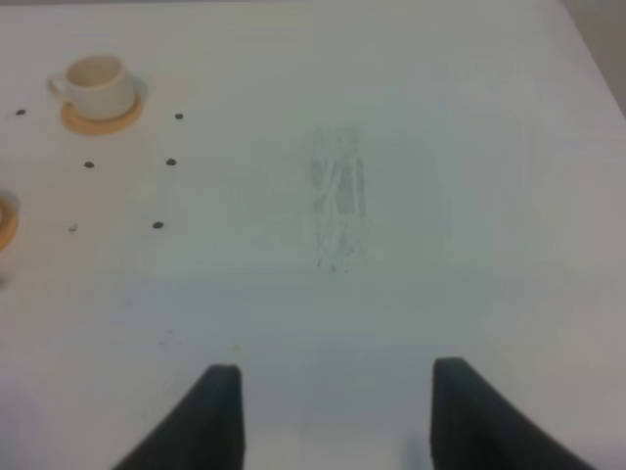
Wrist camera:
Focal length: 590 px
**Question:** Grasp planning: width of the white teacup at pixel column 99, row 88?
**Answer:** 55 mm.

